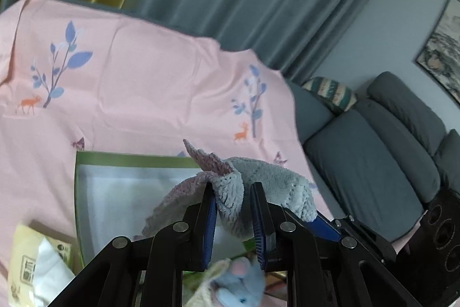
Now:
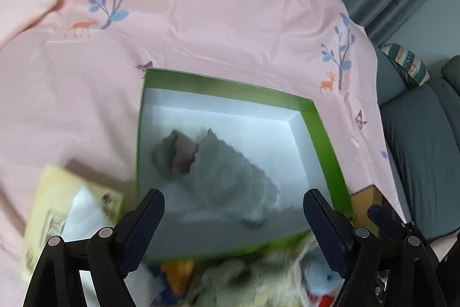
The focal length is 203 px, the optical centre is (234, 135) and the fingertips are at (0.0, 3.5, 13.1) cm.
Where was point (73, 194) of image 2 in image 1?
[38, 244]
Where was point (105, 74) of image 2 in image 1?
[48, 151]
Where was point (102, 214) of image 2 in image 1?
[58, 257]
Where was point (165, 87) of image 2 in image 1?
[92, 163]
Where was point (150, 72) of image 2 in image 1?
[79, 154]
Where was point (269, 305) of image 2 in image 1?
out of view
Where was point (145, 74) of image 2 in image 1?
[76, 155]
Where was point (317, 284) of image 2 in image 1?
[235, 304]
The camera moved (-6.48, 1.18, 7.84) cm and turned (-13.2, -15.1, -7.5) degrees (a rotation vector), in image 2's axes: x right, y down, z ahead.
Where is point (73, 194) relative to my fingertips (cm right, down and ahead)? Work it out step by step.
In image 1: (38, 244)
Lens distortion: too large to triangulate
Depth by eye: about 12.7 cm
Right of the camera: about -13.7 cm
Down from the camera: about 5.1 cm
From the fingertips = (right, down, depth) - fingertips = (-13.7, 5.1, 12.7) - (0.0, 3.5, 13.1) = (-13.7, 1.6, -0.4) cm
Is that point where the fingertips would close? no
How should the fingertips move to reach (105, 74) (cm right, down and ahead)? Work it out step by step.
In image 1: (48, 151)
Lens distortion: too large to triangulate
Depth by eye: about 24.8 cm
Right of the camera: about -19.2 cm
Down from the camera: about -9.0 cm
From the fingertips = (right, down, depth) - fingertips = (-19.2, -9.0, 24.8) - (0.0, 3.5, 13.1) = (-19.2, -12.5, 11.7) cm
Is that point where the fingertips would close? no
